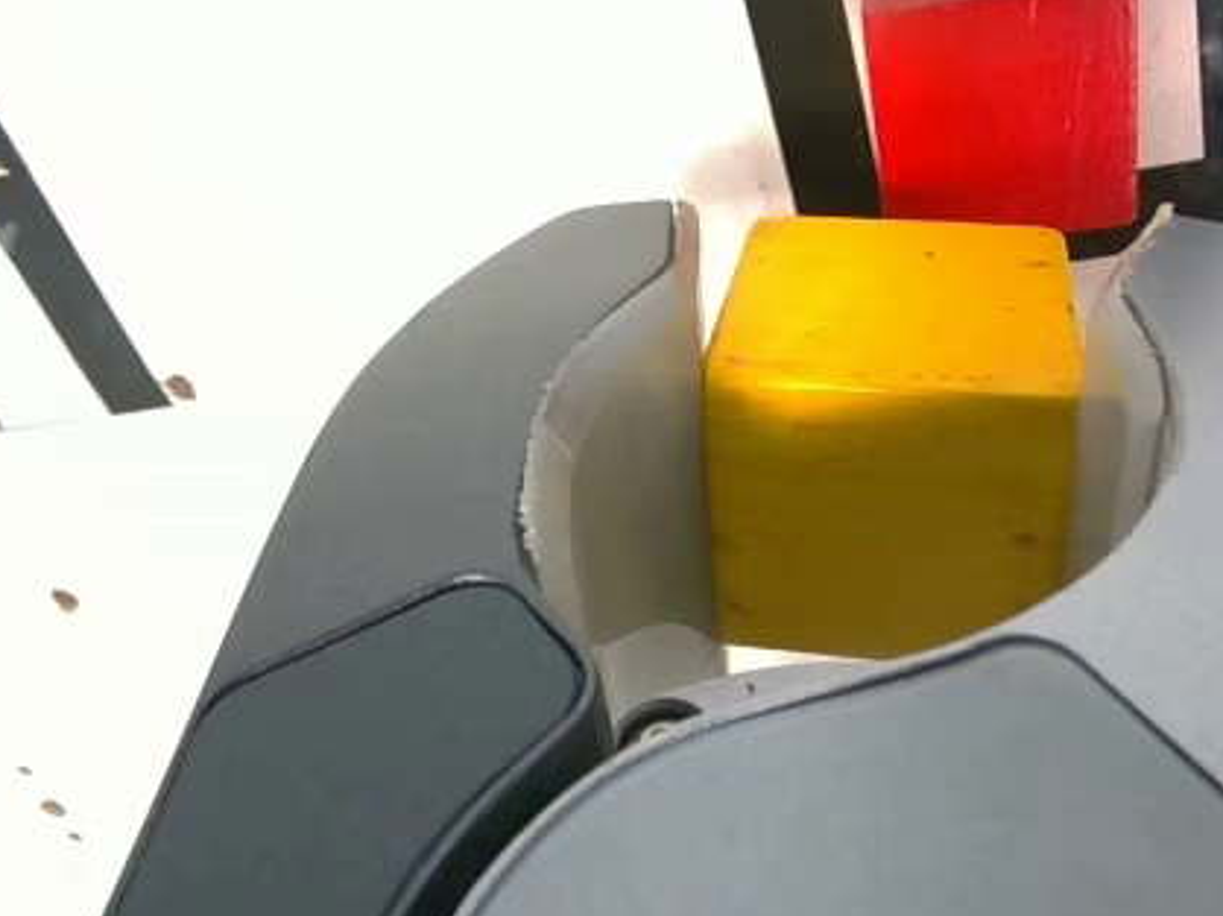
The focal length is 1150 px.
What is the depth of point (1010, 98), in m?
0.176
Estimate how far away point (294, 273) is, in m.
0.264
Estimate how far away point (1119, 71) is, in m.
0.172
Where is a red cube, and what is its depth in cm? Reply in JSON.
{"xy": [999, 30], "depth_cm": 17.2}
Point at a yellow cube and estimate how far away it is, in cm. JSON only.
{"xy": [849, 504], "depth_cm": 12.0}
